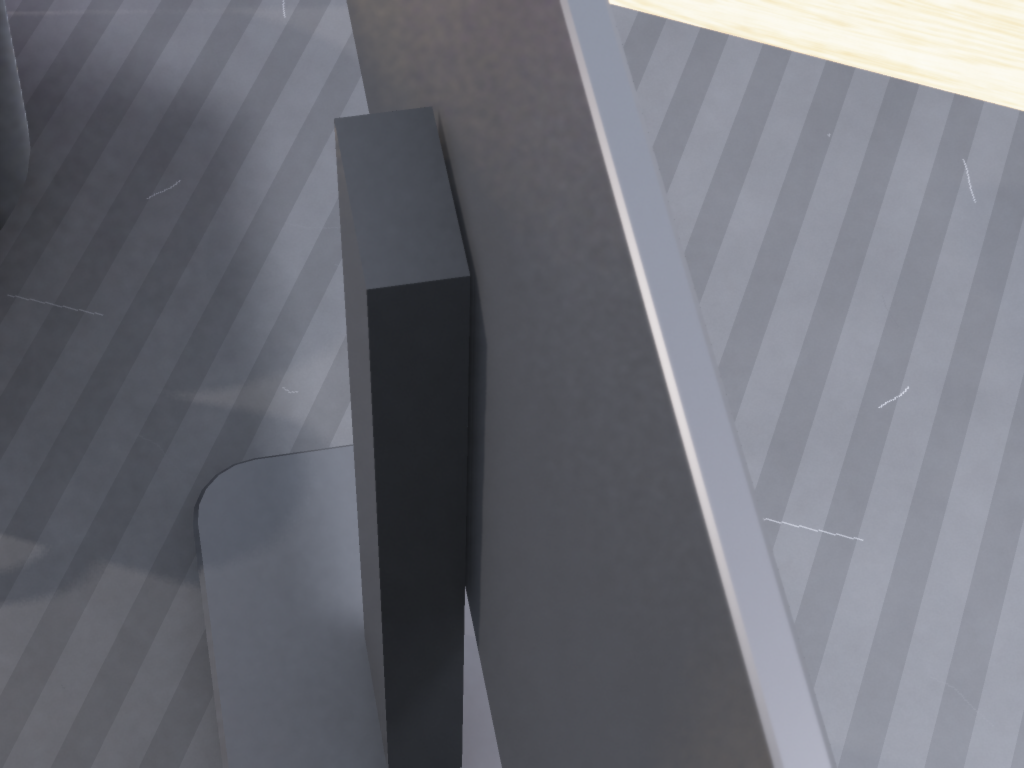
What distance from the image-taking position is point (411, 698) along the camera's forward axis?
0.700 metres

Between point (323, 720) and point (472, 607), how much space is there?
129 millimetres

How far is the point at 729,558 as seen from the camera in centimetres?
30.1

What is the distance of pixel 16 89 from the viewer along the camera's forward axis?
879 mm

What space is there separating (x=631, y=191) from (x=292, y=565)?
474 mm

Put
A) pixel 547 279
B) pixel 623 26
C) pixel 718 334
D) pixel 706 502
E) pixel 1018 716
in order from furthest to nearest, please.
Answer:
pixel 623 26, pixel 718 334, pixel 1018 716, pixel 547 279, pixel 706 502

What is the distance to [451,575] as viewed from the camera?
0.642 metres

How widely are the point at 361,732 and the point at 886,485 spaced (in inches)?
8.72

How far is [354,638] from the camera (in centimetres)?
77.6

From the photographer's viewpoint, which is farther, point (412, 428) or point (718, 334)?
point (718, 334)

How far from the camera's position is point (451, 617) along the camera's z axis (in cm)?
66.2

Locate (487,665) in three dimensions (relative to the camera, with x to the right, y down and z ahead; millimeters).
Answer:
(-7, 80, 631)

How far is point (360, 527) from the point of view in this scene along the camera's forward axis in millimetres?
702

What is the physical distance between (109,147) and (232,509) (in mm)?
193

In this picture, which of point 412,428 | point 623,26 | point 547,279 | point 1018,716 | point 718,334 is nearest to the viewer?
point 547,279

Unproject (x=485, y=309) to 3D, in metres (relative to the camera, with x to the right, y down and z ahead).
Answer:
(-0.006, -0.018, 0.520)

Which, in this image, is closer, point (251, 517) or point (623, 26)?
point (251, 517)

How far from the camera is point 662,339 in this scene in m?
0.322

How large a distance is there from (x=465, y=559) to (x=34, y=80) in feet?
1.306

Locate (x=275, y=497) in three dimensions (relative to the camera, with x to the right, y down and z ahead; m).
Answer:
(-0.086, 0.041, 0.808)

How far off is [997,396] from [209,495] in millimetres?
304

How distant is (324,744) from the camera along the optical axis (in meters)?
0.752
